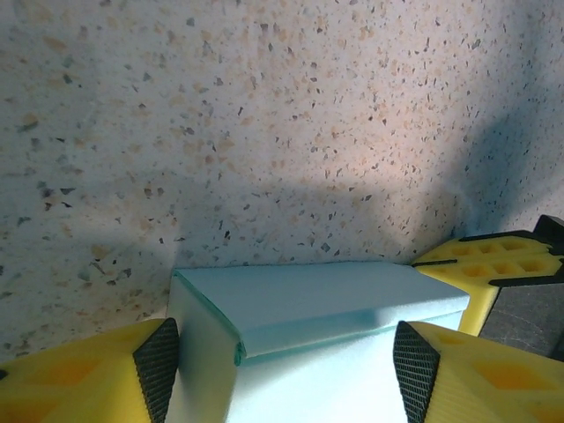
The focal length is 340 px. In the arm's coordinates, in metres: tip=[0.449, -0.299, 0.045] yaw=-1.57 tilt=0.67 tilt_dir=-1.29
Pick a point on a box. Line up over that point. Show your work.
Box: pixel (326, 295)
Where the gripper would land: (286, 337)
Gap right in the image ≈ 0.016 m
Gap up in the image ≈ 0.006 m
Image right, in the arm's axes = (cos(yaw), sin(yaw)) = (cos(-1.57), sin(-1.57)) = (0.001, -1.000)
Image up, in the arm's axes = (-sin(yaw), cos(yaw)) = (1.000, 0.001)
Move = gap right × image right + gap up × image up = 0.016 × (0.001, -1.000) + 0.006 × (1.000, 0.001) = (0.006, -0.016) m
New position = tip + move = (0.449, -0.299) + (0.006, -0.016) = (0.455, -0.315) m
Length of the move = √(0.006² + (-0.016)²) = 0.017 m
Lined up to begin with (within 0.02 m)? 0.017 < 0.02, so yes
